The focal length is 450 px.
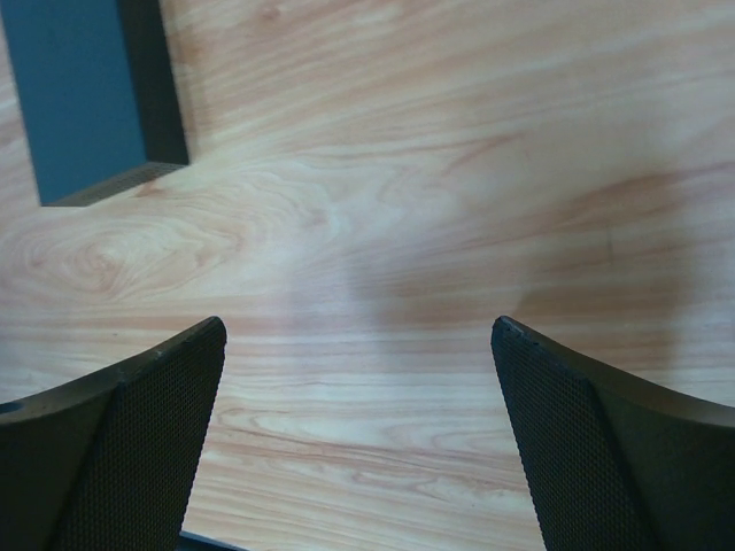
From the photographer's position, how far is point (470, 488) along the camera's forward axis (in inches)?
6.78

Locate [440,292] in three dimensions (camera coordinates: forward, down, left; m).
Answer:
(0.168, 0.007, -0.029)

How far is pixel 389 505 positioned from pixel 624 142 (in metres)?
0.166

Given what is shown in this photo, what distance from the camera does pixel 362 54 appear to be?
0.171 m

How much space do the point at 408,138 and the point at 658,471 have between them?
0.427 ft

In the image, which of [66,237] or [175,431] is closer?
[175,431]

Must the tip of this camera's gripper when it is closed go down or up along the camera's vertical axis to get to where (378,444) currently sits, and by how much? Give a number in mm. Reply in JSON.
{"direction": "down", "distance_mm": 53}

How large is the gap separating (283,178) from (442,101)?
7.7 centimetres

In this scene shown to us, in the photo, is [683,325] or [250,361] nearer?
[683,325]

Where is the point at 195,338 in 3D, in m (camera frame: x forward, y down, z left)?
(0.125, 0.018, 0.047)

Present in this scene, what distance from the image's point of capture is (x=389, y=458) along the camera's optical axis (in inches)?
7.40

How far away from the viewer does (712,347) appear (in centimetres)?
13.0

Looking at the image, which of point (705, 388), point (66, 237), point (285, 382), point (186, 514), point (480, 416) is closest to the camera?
point (705, 388)

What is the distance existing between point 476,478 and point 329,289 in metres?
0.095

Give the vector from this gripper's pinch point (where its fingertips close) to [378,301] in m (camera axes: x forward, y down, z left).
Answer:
(0.032, -0.009, -0.008)

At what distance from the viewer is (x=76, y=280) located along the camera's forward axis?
0.285 meters

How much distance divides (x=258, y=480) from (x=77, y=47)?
235 mm

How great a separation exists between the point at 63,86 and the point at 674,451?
11.20 inches

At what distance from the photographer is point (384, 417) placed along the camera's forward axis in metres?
0.187

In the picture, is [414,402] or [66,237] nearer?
[414,402]

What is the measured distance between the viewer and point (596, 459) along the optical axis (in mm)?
88

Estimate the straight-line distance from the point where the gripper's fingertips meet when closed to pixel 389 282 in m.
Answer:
0.035

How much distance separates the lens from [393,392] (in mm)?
183

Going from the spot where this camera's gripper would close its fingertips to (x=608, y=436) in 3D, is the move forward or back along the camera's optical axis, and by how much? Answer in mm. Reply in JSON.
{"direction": "back", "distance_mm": 66}

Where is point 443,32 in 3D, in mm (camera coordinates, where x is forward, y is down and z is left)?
(155, -85, -29)

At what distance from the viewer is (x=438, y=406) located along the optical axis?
17.4 cm

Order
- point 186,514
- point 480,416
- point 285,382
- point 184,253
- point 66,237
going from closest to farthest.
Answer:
point 480,416
point 285,382
point 184,253
point 186,514
point 66,237
